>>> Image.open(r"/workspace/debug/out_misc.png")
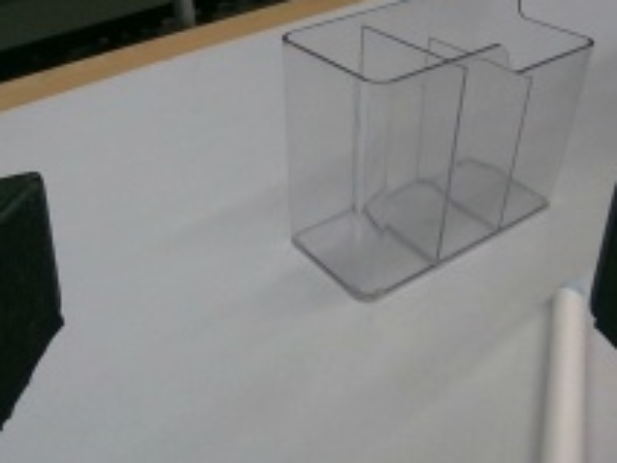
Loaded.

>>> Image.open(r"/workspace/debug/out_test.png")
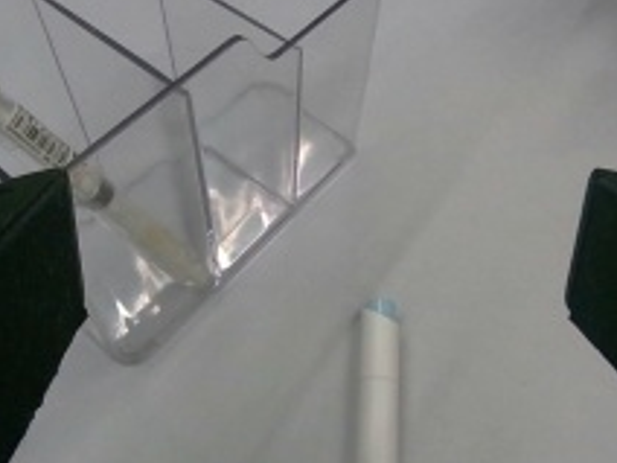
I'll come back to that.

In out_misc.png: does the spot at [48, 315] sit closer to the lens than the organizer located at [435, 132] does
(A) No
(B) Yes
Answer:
B
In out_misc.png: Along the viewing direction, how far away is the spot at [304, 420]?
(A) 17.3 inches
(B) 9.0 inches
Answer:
B
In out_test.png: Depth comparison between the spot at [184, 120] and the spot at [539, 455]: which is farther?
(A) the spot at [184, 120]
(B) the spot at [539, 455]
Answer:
B
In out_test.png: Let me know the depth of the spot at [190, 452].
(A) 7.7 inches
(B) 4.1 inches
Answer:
A
